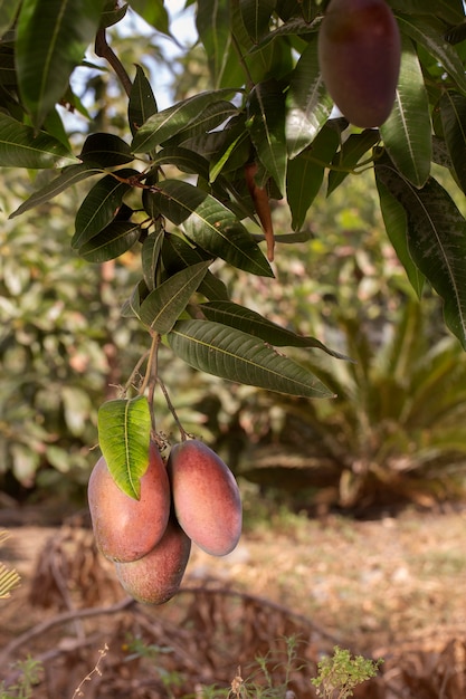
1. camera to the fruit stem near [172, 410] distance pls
It's 1.25 metres away.
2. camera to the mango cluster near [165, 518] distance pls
It's 1.20 metres away.
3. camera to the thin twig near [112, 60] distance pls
It's 1.35 metres away.
